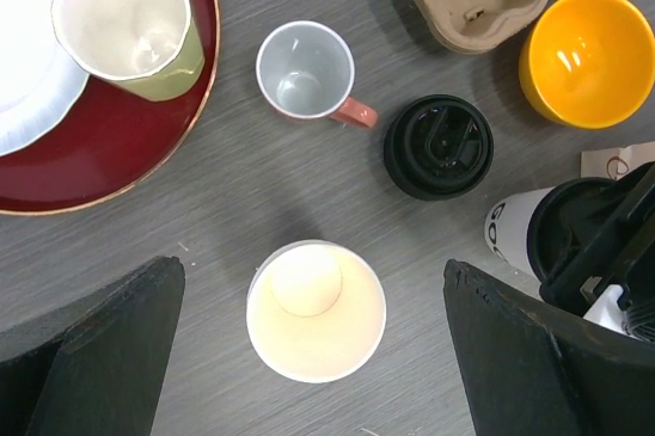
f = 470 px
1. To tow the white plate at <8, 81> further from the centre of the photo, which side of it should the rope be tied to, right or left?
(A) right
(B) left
B
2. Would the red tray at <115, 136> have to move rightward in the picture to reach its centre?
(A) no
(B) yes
B
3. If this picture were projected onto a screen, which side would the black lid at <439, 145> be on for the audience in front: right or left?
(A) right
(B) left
A
